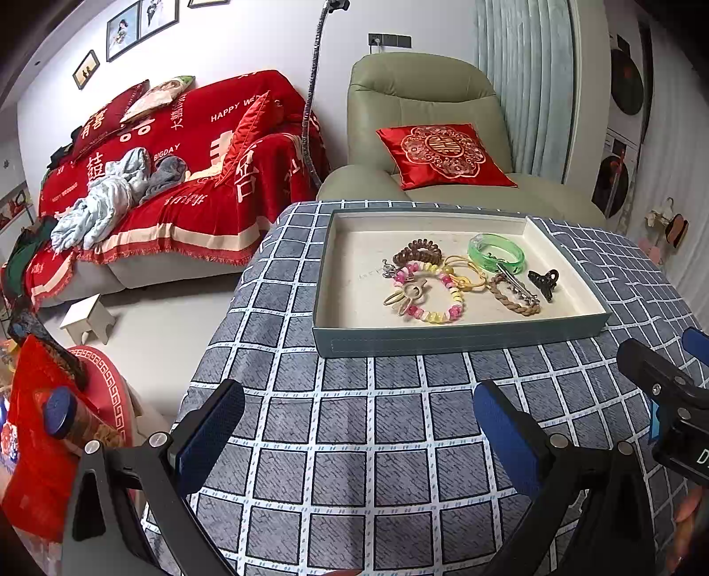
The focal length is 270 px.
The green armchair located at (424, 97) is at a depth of 37 inches.
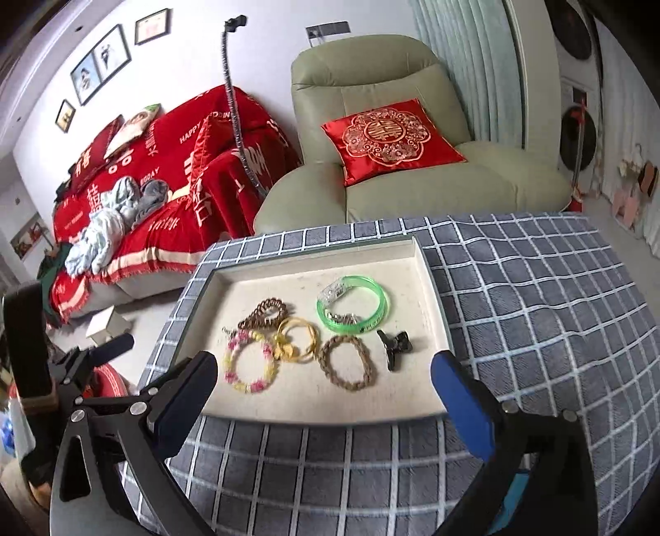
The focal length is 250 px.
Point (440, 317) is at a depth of 8 inches.
